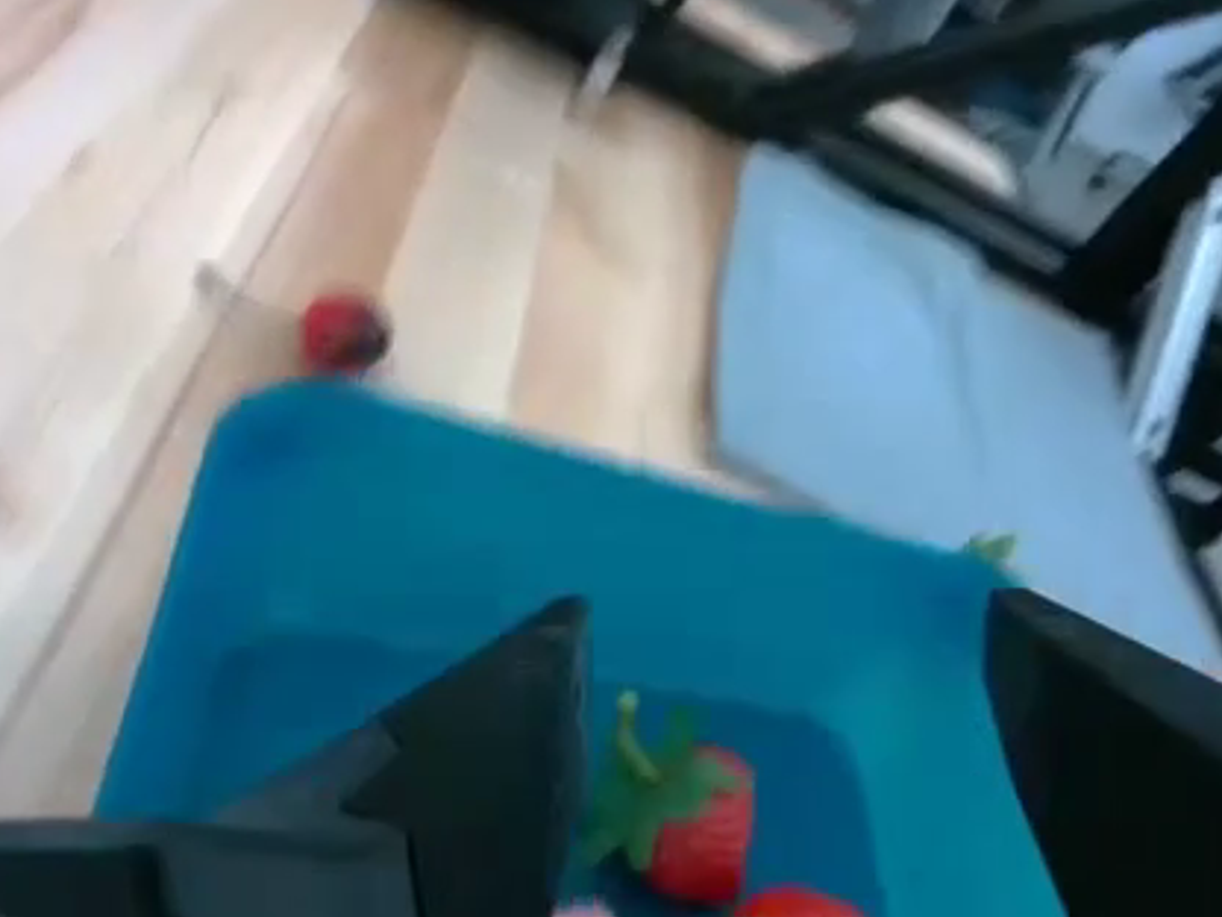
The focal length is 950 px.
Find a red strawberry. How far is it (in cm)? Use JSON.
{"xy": [345, 324], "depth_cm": 25.3}
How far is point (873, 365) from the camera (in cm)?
40.2
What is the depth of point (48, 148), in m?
0.260
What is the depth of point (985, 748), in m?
0.232
